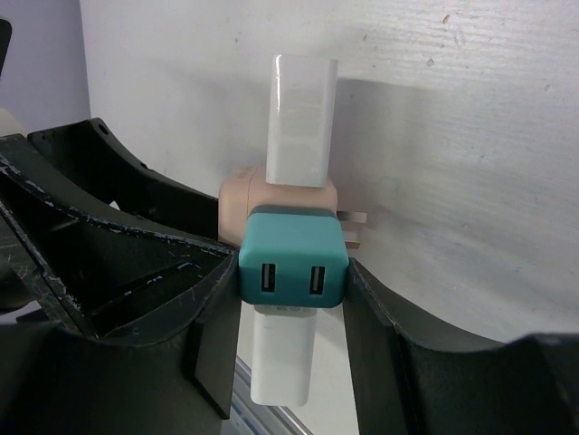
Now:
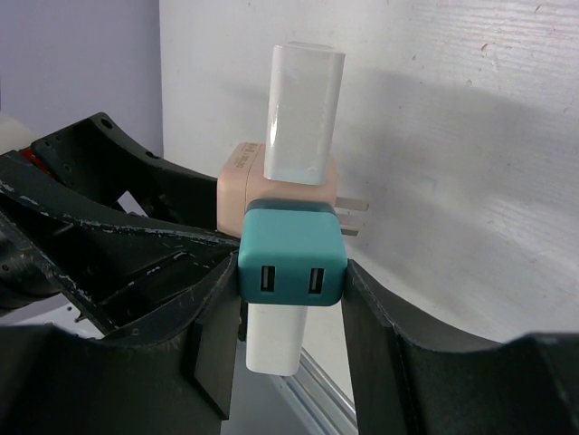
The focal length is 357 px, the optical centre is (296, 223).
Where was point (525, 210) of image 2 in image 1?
[505, 210]
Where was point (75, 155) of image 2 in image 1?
moved
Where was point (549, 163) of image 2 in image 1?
[531, 152]
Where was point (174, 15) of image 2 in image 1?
[97, 10]
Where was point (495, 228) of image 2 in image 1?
[471, 233]
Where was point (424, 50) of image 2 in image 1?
[376, 27]
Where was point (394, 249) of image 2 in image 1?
hidden
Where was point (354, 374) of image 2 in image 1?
on the gripper
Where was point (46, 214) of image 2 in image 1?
moved
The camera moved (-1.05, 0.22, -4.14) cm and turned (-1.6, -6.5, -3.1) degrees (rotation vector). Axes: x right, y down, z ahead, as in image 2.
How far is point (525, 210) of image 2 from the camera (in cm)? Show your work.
In image 1: (505, 210)
Lens distortion: small
Corrected for the turn = (505, 210) rotated by (1.6, 6.5, 3.1) degrees = (564, 212)
Disparity in x = 564 − 525 = 39 px
Pixels from centre = 564 − 296 = 268 px
Depth = (focal length × move right − pixels from centre × move ahead) / disparity = (357 × (-1.05) − 268 × (-4.14)) / 39 = (-374.85 − (-1109.52)) / 39 = 734.67 / 39 = 18.8 cm
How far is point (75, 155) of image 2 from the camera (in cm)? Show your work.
In image 1: it moved, so can't triangulate
Depth ≈ 20.1 cm
